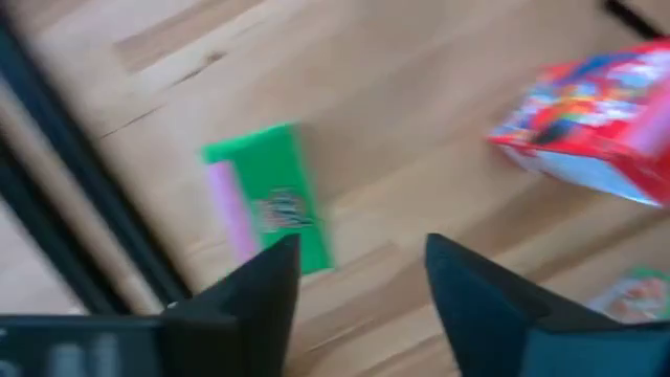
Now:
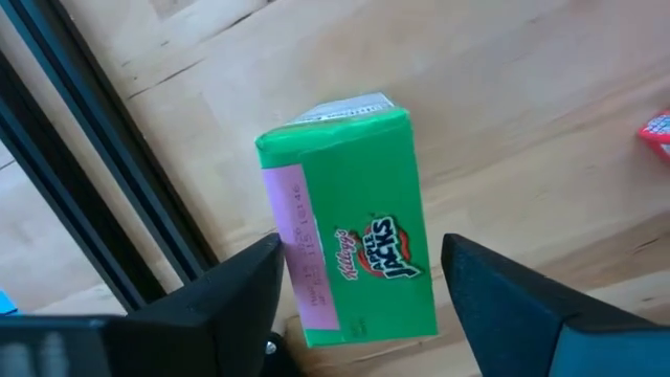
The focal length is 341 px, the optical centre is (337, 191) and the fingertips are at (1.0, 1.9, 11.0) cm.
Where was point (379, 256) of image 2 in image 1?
[284, 213]
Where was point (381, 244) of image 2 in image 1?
[284, 205]
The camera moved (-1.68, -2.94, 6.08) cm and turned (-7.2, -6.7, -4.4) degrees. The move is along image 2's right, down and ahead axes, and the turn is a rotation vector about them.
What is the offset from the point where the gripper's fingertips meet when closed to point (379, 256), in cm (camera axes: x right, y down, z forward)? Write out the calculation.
Match in image 1: (284, 213)
Lens distortion: small
Corrected for the turn = (284, 213) rotated by (7.2, 6.7, 4.4) degrees = (324, 168)
Shift in y = 168 - 256 = -88 px
Pixels from centre = 168 - 191 = -23 px
Depth = (focal length * move down - pixels from centre * move ahead) / shift = (341 * (-2.94) - (-23) * 6.08) / (-88) = (-1002.54 - (-139.84)) / (-88) = -862.7 / (-88) = 9.8 cm
Right of the camera = (x - centre x) * depth / focal length = (379 - 337) * 9.8 / 341 = 1.2 cm
Down from the camera = (y - centre y) * depth / focal length = (256 - 191) * 9.8 / 341 = 1.9 cm
Offset = (right, down, depth) - fingertips = (1.2, 1.9, 9.8) - (1.0, 1.9, 11.0) = (0.2, 0.0, -1.2) cm
Between the fingers? yes
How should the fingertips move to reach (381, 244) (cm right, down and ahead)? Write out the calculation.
Match in image 1: (284, 205)
Lens distortion: small
Corrected for the turn = (284, 205) rotated by (7.2, 6.7, 4.4) degrees = (325, 160)
Shift in y = 160 - 244 = -84 px
Pixels from centre = 160 - 191 = -31 px
Depth = (focal length * move down - pixels from centre * move ahead) / shift = (341 * (-2.94) - (-31) * 6.08) / (-84) = (-1002.54 - (-188.48)) / (-84) = -814.06 / (-84) = 9.7 cm
Right of the camera = (x - centre x) * depth / focal length = (381 - 337) * 9.7 / 341 = 1.3 cm
Down from the camera = (y - centre y) * depth / focal length = (244 - 191) * 9.7 / 341 = 1.5 cm
Offset = (right, down, depth) - fingertips = (1.3, 1.5, 9.7) - (1.0, 1.9, 11.0) = (0.3, -0.4, -1.3) cm
Between the fingers? yes
